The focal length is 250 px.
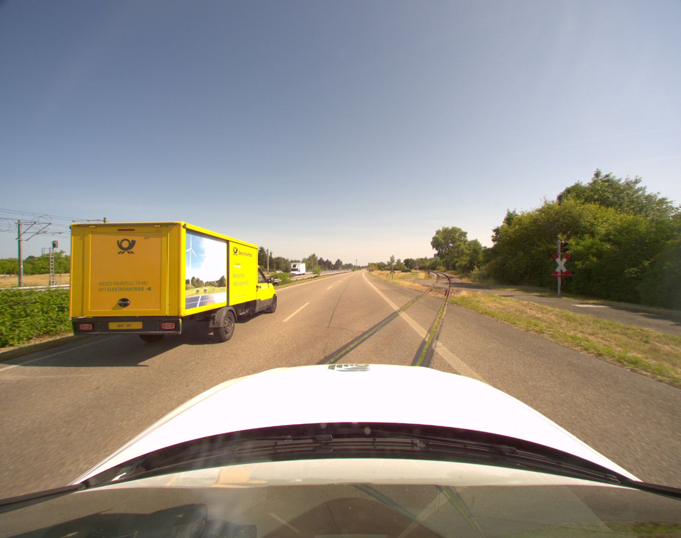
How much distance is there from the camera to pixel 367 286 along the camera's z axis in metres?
19.4

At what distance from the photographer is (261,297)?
25.3 feet

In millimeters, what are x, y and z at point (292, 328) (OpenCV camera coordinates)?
(-1303, 1489, 6319)

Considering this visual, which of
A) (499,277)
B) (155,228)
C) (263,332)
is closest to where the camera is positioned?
(155,228)

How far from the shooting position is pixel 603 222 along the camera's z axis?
53.9 feet

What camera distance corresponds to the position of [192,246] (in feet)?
14.3

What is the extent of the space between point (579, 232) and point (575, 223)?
3.04ft

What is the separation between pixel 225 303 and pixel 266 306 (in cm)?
302

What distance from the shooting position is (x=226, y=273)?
5421 millimetres

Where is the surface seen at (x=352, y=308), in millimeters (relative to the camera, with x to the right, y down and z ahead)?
(271, 1452, 9081)

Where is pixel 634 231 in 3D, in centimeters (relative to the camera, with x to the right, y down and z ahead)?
(1358, -168, 1198)

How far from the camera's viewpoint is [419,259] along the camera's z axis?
4463 cm

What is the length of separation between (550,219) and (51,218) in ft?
76.6

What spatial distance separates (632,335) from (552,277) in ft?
39.4

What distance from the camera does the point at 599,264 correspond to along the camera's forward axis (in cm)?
1282

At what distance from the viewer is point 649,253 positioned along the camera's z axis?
11.7 m

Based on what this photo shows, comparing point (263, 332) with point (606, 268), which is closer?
point (263, 332)

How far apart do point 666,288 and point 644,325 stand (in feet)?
16.3

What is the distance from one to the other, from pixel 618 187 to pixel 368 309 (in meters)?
31.0

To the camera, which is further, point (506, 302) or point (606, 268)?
point (606, 268)

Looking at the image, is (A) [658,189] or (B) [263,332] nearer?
(B) [263,332]

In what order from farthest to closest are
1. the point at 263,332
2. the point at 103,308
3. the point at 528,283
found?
the point at 528,283, the point at 263,332, the point at 103,308

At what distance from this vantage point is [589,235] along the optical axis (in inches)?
626
